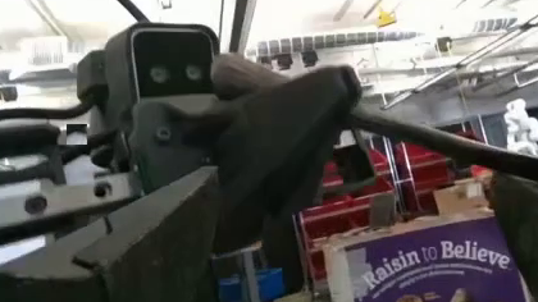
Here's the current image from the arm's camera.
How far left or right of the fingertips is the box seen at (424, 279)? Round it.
Right: 11cm.
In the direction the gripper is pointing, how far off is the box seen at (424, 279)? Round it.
26cm.
